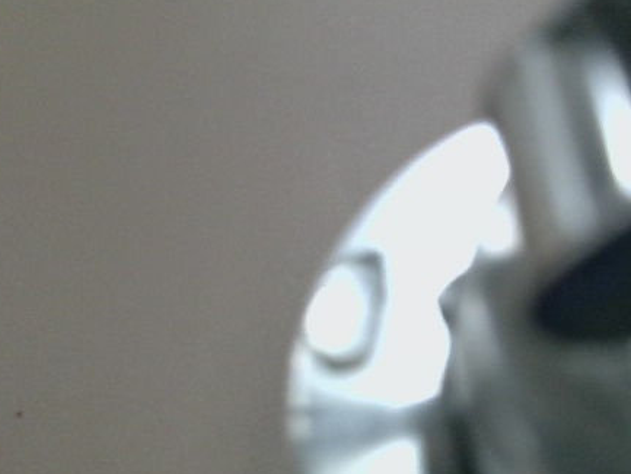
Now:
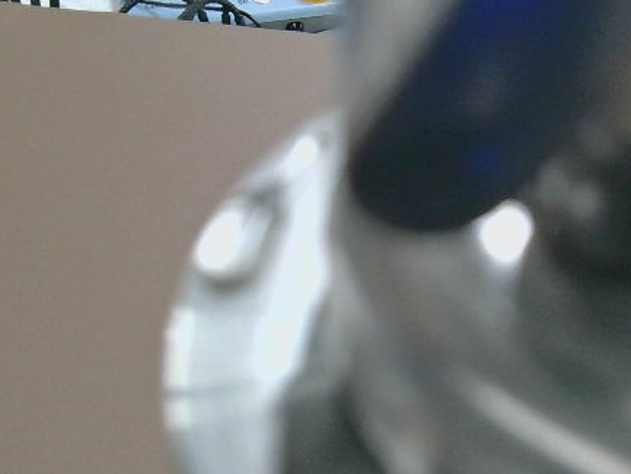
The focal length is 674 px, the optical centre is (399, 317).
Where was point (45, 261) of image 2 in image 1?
[51, 153]
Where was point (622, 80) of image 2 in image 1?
out of view
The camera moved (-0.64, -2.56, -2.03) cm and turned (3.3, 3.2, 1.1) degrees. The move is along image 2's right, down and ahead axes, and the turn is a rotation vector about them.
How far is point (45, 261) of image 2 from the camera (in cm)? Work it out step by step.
Match in image 1: (51, 153)
Lens distortion: small
Without the rotation = (51, 153) rotated by (-3.3, -3.2, -1.1) degrees = (4, 196)
Disparity in y = 196 - 261 = -65 px
Pixels from centre = 196 - 317 = -121 px
Depth = (focal length · move down - pixels from centre · move ahead) / disparity = (674 · (-2.56) - (-121) · (-2.03)) / (-65) = (-1725.44 - 245.63) / (-65) = -1971.07 / (-65) = 30.3 cm
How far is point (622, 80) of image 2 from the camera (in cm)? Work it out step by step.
Match in image 1: out of view, so can't triangulate
Depth by eye ≈ 19.1 cm
